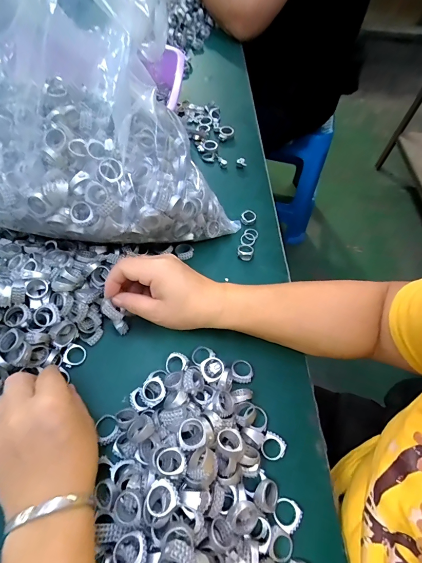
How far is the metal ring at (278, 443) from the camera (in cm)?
28.5
